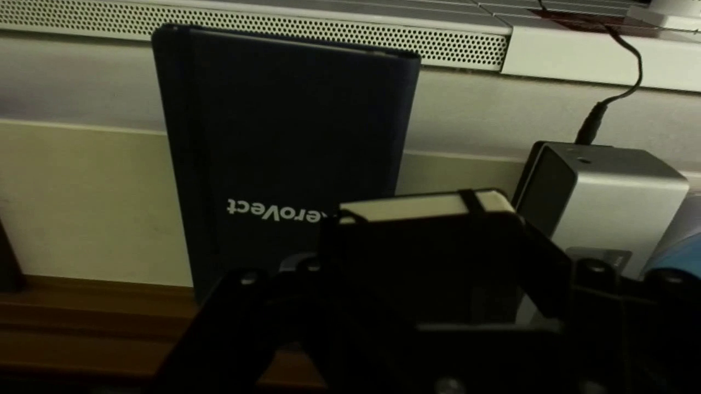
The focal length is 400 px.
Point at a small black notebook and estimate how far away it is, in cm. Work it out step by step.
Location: (288, 107)
Edges: (173, 164), (407, 124)
Apparent size = sqrt((407 - 173)^2 + (164 - 124)^2) = 237 px
True size ≈ 14.6 cm
Depth = focal length * true size / apparent size = 400 * 14.6 / 237 = 24.6 cm
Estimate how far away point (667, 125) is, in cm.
34.8
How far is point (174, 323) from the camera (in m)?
0.33
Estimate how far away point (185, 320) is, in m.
0.33
